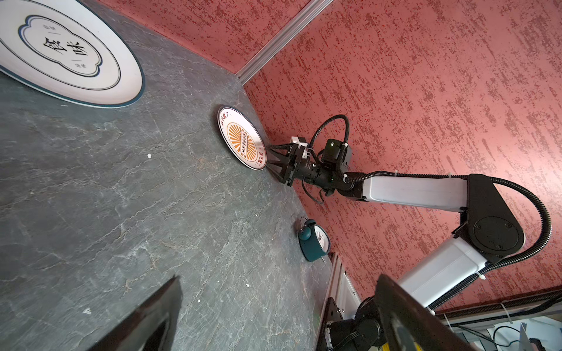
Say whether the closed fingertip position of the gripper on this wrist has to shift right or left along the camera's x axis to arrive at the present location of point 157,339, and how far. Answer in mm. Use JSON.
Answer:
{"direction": "left", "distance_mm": 48}

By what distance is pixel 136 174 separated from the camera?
263 millimetres

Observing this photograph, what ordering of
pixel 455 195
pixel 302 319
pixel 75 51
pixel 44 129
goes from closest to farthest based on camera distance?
pixel 44 129
pixel 75 51
pixel 455 195
pixel 302 319

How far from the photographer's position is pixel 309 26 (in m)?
0.678

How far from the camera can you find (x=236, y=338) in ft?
0.910

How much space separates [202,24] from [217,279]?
564 mm

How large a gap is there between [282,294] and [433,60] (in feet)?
2.309

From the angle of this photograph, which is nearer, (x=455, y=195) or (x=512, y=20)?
(x=455, y=195)

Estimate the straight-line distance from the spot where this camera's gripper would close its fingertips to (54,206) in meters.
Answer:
0.232

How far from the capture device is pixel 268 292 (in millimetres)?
366

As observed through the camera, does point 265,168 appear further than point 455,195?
Yes

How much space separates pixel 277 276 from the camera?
40.7cm

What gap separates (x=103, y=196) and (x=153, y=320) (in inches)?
8.39

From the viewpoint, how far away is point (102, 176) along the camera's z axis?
0.230 metres

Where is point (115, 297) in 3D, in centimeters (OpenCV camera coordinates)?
(-16.0, 11.3, 19.3)

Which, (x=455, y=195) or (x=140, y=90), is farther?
(x=455, y=195)

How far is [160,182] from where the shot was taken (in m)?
0.287

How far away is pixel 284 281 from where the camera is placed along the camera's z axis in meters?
0.419

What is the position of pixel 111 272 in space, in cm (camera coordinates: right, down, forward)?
(-16.9, 9.3, 19.9)

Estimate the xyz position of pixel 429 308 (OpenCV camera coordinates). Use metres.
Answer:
(0.249, 0.207, 0.326)

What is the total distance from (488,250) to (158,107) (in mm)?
568

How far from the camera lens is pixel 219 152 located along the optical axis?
43.5 centimetres

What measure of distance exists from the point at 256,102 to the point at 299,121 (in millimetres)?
194

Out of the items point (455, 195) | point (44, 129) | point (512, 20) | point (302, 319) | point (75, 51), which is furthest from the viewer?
point (512, 20)

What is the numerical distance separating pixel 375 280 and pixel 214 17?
3.004 feet

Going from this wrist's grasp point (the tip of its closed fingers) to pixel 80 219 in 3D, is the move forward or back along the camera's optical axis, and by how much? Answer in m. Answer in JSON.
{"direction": "forward", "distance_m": 0.103}

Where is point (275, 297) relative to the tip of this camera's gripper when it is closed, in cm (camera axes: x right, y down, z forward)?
(-0.5, 16.9, 28.3)
